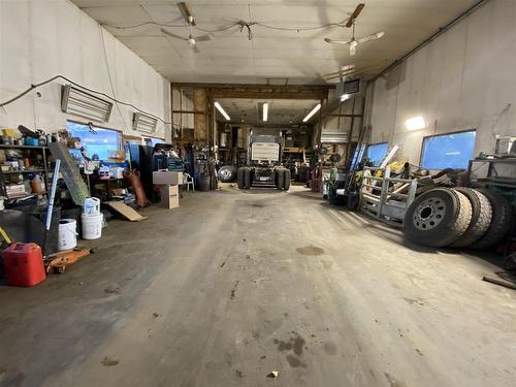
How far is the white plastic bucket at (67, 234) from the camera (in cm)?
274.2
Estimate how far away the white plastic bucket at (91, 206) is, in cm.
324.5
